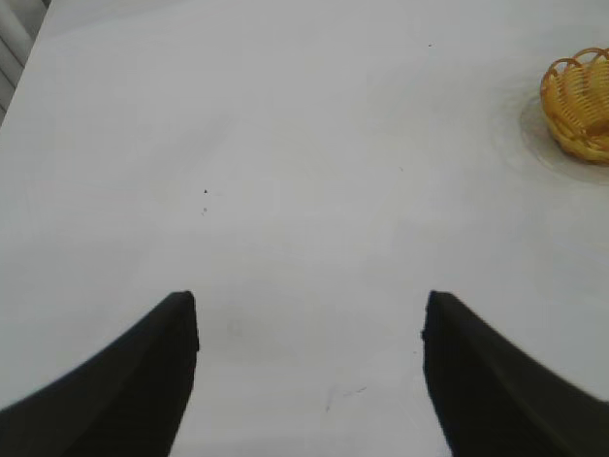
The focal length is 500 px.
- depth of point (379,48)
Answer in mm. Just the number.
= 530
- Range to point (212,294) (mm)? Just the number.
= 378
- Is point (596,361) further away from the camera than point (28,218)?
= No
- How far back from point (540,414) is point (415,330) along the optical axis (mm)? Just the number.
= 282
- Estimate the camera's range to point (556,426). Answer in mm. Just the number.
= 71
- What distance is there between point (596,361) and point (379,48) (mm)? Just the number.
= 359
